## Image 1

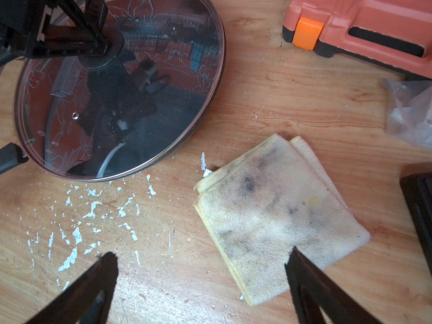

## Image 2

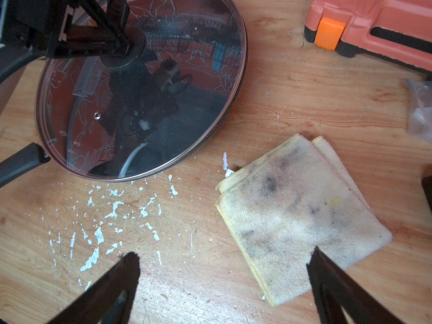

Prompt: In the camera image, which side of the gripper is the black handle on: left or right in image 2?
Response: left

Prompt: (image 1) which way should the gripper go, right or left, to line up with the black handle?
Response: left

